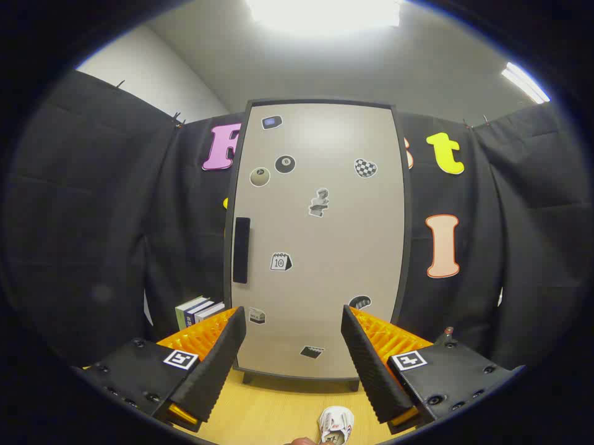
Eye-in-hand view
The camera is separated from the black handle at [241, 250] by 39.2 cm.
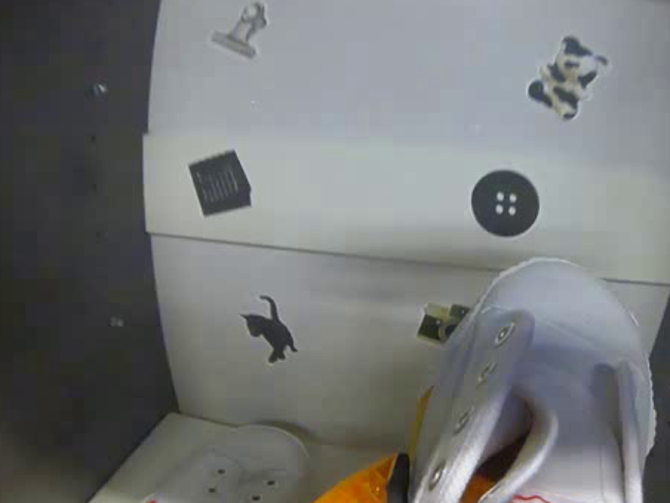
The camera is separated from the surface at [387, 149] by 25.7 cm.
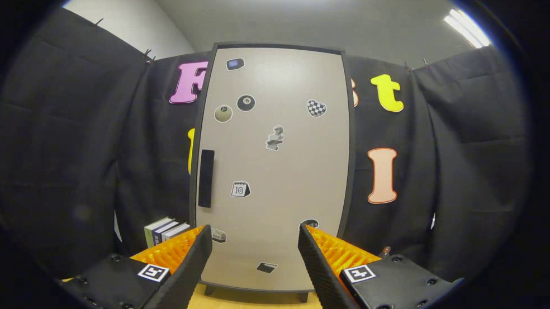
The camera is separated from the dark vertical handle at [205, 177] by 39.1 cm.
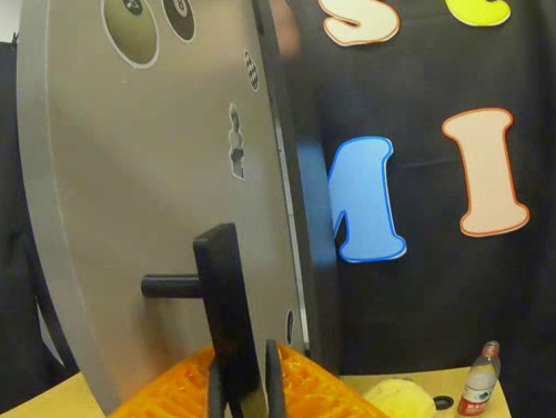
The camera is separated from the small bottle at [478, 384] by 48.1 cm.
